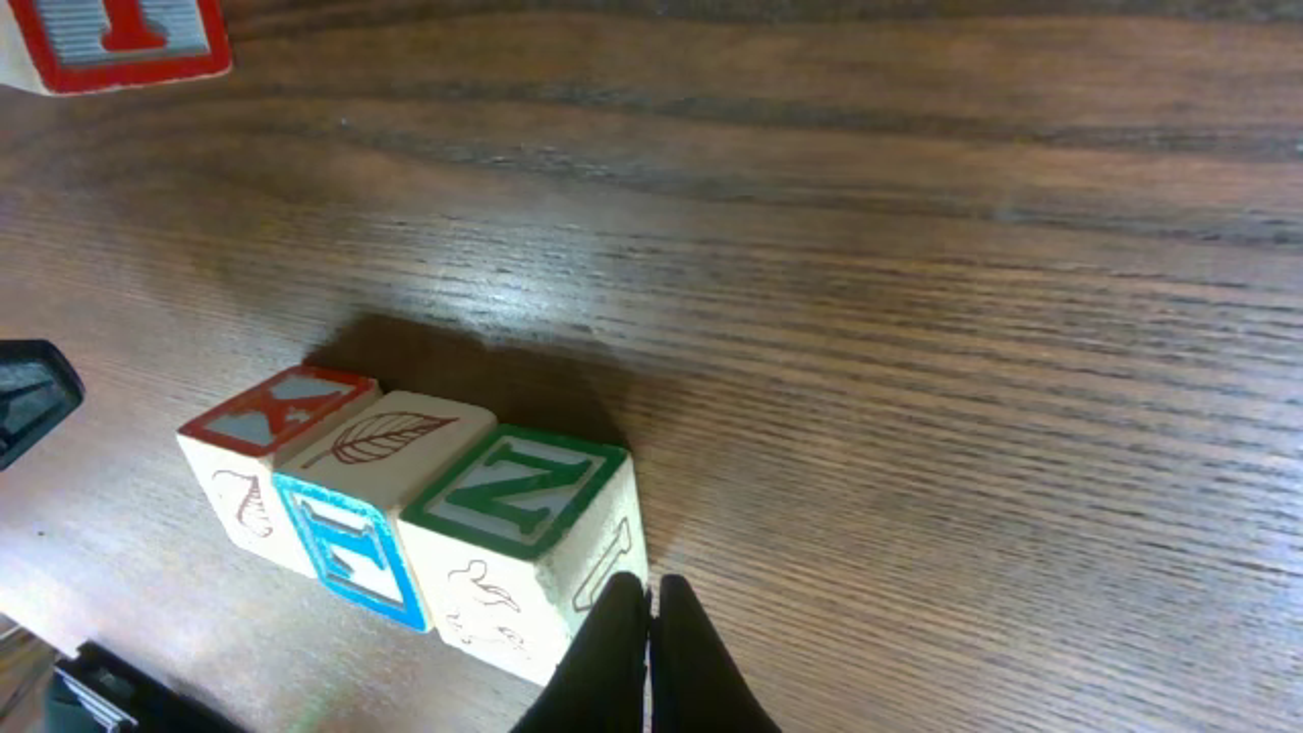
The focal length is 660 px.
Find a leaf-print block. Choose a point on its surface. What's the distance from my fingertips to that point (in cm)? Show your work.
Where the fingertips would meet: pixel (644, 606), depth ≈ 9.5 cm
Leaf-print block: pixel (351, 481), depth ≈ 11.1 cm
Forward = object depth - fingertip depth = 11.1 - 9.5 = 1.6 cm
Right of the fingertips ≈ -5.0 cm
Down from the fingertips ≈ -1.5 cm
Distance = sqrt(forward^2 + right^2 + down^2) = sqrt(1.6^2 + (-5.0)^2 + (-1.5)^2) = 5.5 cm
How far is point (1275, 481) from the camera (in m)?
0.073
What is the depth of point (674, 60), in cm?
8.3
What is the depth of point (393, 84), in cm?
10.5
